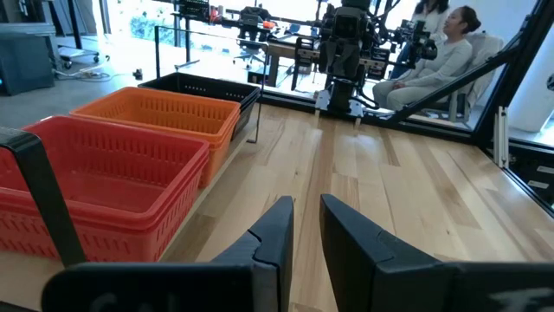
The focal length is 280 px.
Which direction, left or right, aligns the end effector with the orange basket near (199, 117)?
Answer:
Looks like left.
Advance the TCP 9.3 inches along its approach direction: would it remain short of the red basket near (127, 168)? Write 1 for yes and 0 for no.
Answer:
0
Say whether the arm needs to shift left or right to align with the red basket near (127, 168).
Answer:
Left, that's it.
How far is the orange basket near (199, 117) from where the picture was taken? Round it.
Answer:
Approximately 15 inches.
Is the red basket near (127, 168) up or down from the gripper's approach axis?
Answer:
Move down.
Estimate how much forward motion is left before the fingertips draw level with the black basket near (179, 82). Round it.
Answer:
Looks like 16 inches.
